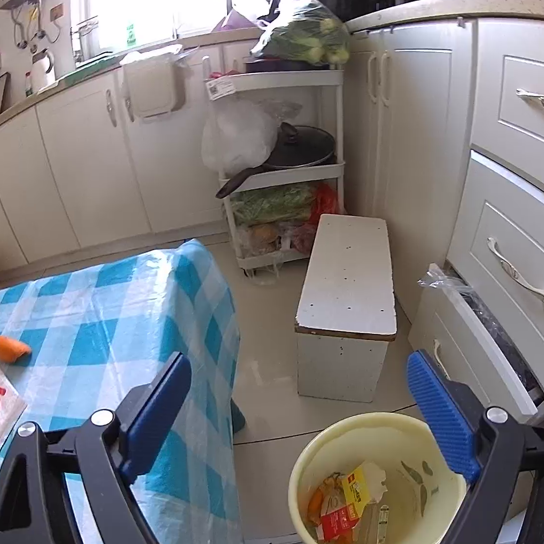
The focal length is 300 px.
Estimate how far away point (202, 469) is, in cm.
23.4
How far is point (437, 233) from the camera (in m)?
0.539
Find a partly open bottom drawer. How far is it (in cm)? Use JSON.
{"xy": [470, 334], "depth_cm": 41.6}
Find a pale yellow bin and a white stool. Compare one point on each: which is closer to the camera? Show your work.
Pale yellow bin: at (377, 490), depth ≈ 35.9 cm
White stool: at (348, 285), depth ≈ 55.1 cm
Depths: 35.9 < 55.1
Answer: pale yellow bin
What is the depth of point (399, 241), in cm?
70.9
